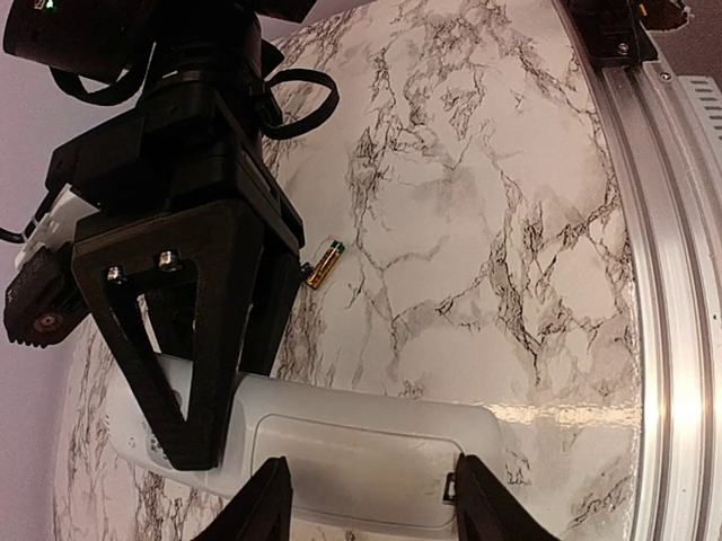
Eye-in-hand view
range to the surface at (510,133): 11.1 in
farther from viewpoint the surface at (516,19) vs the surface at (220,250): the surface at (516,19)
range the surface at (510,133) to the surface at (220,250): 10.5 in
